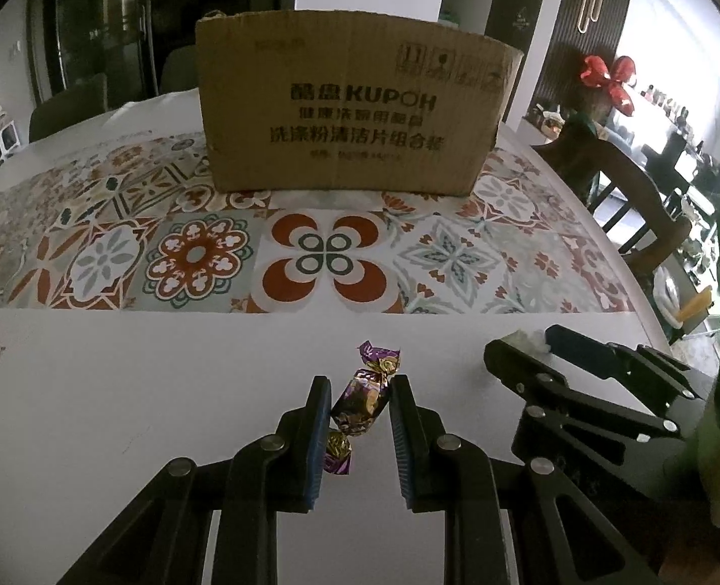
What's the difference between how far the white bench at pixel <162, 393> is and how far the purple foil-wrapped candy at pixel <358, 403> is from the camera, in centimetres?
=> 2.3 cm
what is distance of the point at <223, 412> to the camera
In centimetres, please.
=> 13.1 cm
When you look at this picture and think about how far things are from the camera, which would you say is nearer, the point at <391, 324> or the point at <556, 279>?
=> The point at <391, 324>
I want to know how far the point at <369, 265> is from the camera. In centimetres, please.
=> 20.0 cm
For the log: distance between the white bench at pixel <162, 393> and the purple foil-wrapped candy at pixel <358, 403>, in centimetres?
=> 10.5 cm
